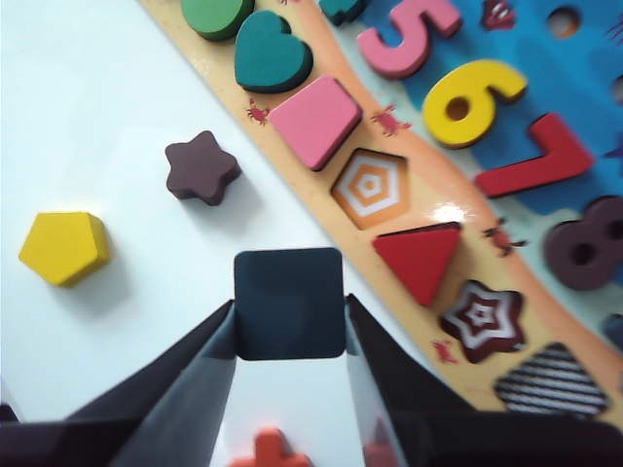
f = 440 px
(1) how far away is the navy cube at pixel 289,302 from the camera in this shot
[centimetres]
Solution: ~12.7 cm
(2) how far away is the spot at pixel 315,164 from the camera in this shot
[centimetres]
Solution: ~19.6 cm
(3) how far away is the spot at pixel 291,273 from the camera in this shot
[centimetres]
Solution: ~12.9 cm
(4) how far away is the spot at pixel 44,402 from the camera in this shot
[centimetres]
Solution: ~20.4 cm
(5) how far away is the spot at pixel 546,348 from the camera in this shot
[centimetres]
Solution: ~18.1 cm
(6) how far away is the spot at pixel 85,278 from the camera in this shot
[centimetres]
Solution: ~20.6 cm
